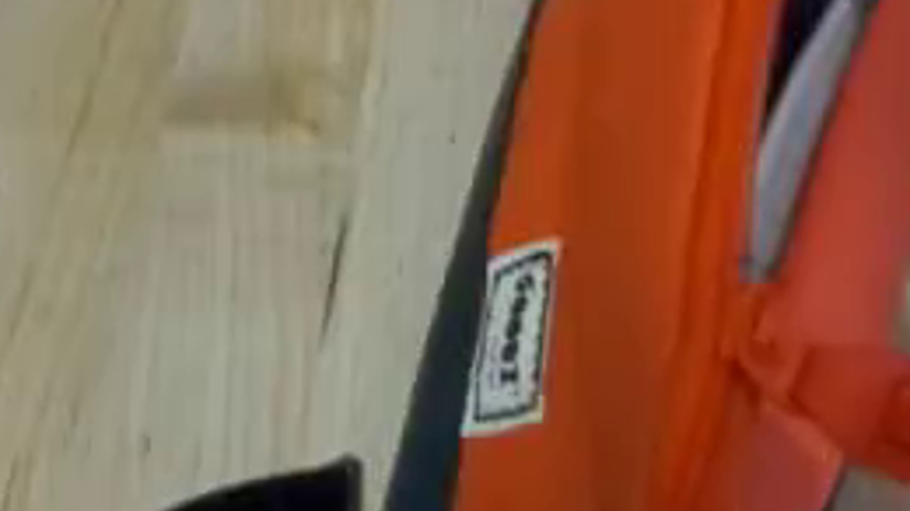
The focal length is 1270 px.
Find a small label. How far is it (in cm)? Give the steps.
Location: (516, 334)
Edges: (500, 430), (529, 244)
Apparent size = sqrt((529 - 500)^2 + (430 - 244)^2) = 188 px
Physical size: about 3.6 cm
Depth = focal length * physical size / apparent size = 1270 * 3.6 / 188 = 24.3 cm
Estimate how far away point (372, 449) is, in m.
0.28
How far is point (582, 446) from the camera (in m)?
0.21
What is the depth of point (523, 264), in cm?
24.1
